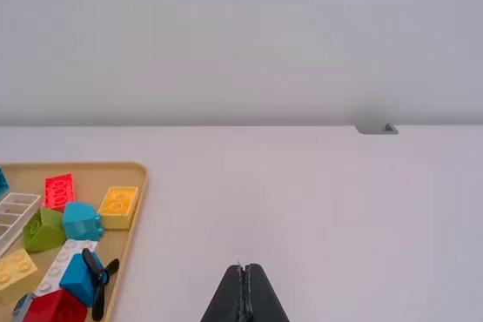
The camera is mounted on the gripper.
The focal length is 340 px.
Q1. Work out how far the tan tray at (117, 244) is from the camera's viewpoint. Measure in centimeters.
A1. 34.2 cm.

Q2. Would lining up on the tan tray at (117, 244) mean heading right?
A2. No.

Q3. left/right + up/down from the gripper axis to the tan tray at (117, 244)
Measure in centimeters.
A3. 12.5 cm left / 15.4 cm down.

